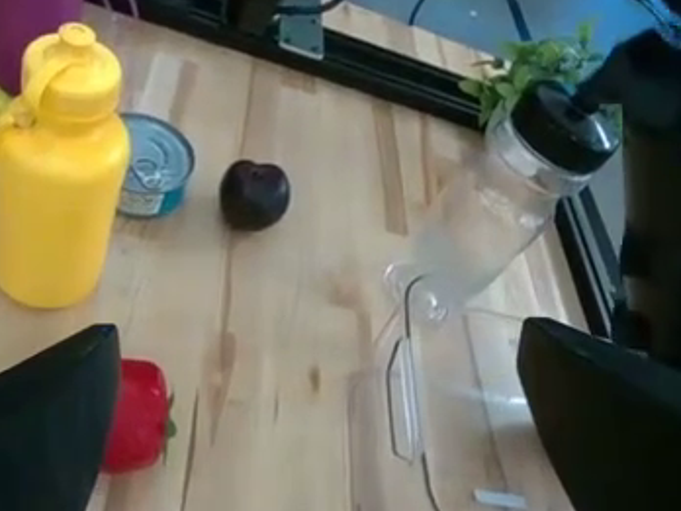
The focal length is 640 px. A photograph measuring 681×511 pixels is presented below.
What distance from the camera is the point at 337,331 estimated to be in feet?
1.633

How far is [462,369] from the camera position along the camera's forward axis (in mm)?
530

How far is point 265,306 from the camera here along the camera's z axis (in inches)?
19.01

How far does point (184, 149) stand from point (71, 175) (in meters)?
0.190

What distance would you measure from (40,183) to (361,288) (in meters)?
0.286

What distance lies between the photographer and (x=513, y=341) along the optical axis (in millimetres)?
575

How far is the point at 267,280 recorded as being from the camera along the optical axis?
49.8cm

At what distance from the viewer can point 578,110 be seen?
1.348ft

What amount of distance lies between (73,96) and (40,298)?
0.522 feet

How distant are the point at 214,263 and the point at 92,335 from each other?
39.7 centimetres

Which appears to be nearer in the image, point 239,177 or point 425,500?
point 425,500

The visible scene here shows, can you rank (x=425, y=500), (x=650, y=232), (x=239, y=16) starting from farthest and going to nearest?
1. (x=239, y=16)
2. (x=425, y=500)
3. (x=650, y=232)

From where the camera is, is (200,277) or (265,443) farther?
(200,277)

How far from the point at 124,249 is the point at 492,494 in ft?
1.048

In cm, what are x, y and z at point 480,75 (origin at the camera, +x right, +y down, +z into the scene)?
(17.4, -22.7, 82.2)

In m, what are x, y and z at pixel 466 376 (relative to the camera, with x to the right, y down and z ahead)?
(0.100, 0.097, 0.526)

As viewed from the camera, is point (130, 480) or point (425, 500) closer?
point (130, 480)

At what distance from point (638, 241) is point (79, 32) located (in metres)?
0.268

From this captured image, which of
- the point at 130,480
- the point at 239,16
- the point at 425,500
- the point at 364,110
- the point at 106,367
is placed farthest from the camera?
the point at 364,110

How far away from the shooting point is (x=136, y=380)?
34.0cm

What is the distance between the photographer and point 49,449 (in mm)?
76

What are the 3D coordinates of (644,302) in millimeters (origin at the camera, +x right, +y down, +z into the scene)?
(132, 20, 293)

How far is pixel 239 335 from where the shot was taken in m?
0.457
